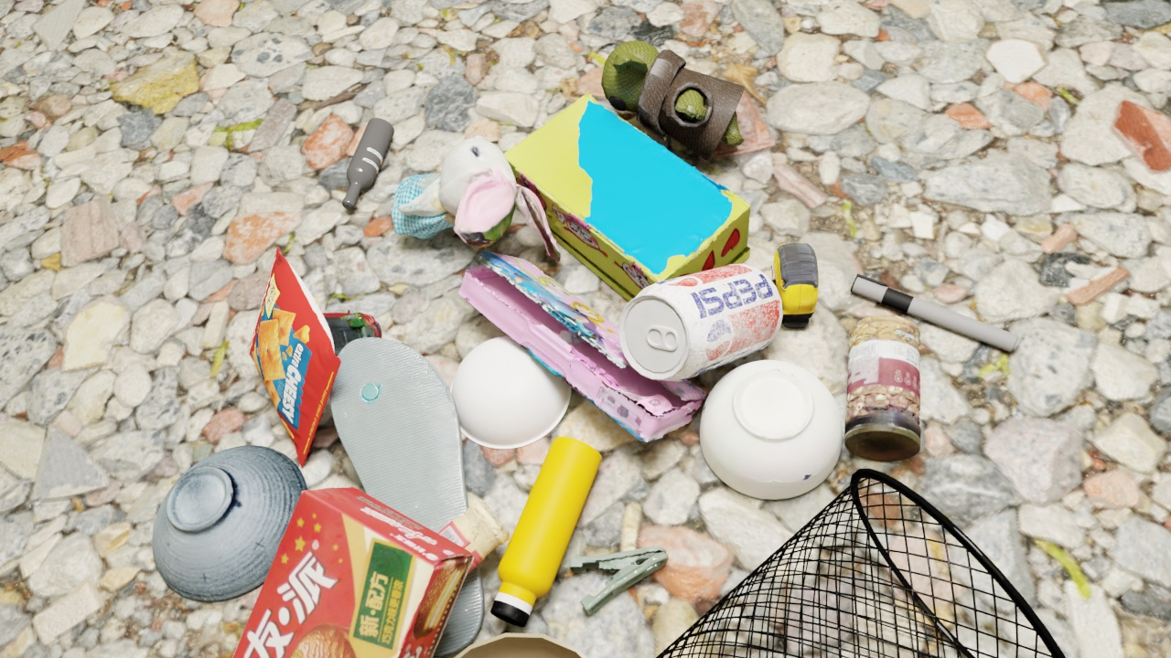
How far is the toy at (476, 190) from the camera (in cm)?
79.7
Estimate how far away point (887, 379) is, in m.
0.642
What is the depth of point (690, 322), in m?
0.639
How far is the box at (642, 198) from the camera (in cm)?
79.2
